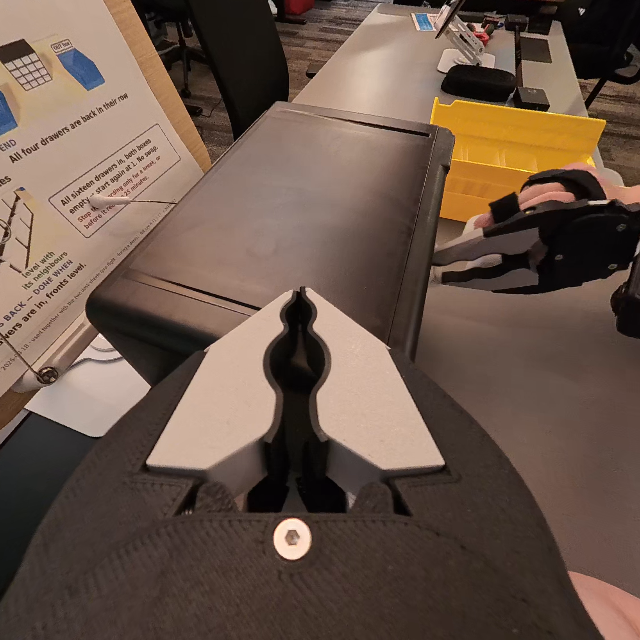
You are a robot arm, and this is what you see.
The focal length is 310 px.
greater camera distance (the board at (29, 127), the black case at (477, 81)) = the black case
greater camera distance (the yellow bin at (503, 156), the grey table at (516, 391)) = the yellow bin
greater camera distance (the point at (506, 264), the black cabinet at (284, 204)) = the point at (506, 264)
greater camera distance (the point at (193, 78), the point at (2, 16)) = the point at (193, 78)
greater camera distance (the point at (218, 99), the point at (424, 427)) = the point at (218, 99)
greater camera distance (the point at (578, 156), the point at (377, 373)) = the point at (578, 156)
measured distance the point at (2, 16) to the black case at (477, 81) = 104.6 centimeters
